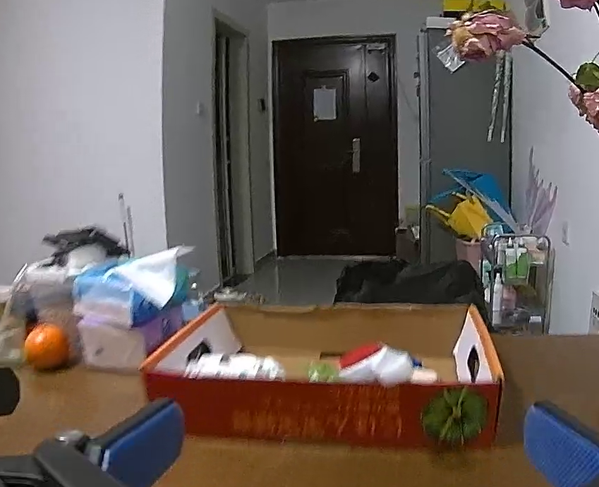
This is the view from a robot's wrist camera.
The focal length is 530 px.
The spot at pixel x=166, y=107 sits 2.91 metres from the camera.
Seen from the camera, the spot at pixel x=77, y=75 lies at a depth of 2.90 metres.
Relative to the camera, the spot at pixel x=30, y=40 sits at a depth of 2.94 metres.
